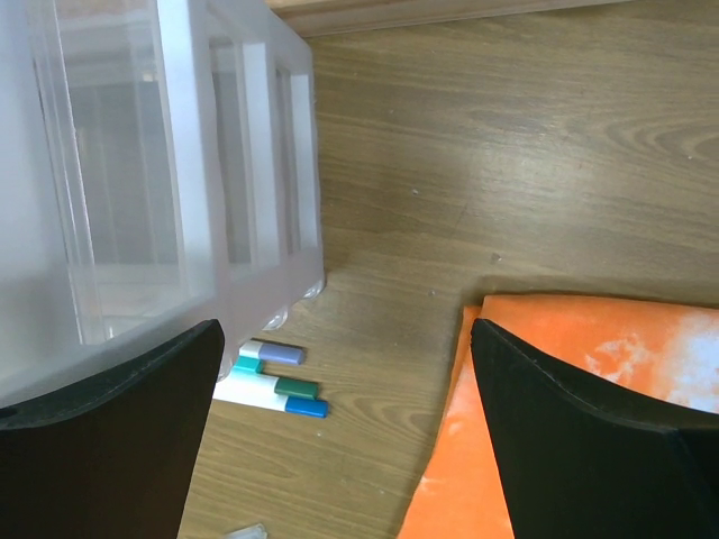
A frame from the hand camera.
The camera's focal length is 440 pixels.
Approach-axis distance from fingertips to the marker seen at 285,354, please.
7.9 centimetres.
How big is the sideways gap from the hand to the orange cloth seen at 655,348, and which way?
Right 16.8 centimetres.
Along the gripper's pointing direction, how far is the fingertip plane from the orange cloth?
4.0 centimetres.
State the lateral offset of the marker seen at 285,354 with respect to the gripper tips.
Left 4.9 centimetres.
